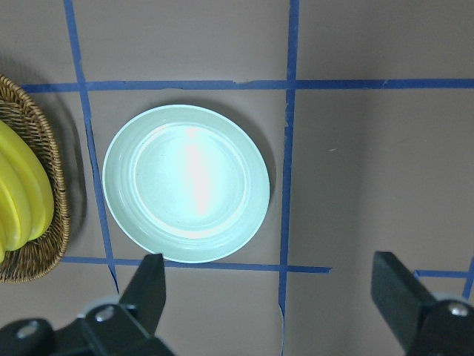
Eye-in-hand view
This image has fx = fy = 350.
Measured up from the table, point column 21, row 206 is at 71mm.
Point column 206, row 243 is 16mm above the table.
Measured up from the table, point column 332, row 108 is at 0mm.
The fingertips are 255mm off the table.
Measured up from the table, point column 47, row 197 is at 34mm.
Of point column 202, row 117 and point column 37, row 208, point column 37, row 208 is higher.
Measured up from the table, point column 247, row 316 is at 0mm.
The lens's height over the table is 392mm.
